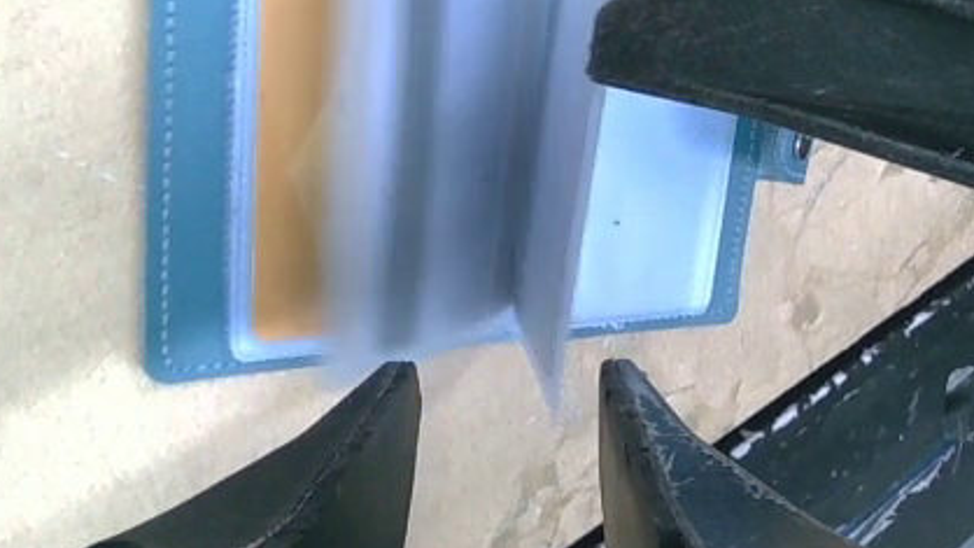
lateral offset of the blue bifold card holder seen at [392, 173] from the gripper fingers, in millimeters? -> Left 27 millimeters.
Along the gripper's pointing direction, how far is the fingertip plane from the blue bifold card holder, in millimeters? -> About 61 millimeters.
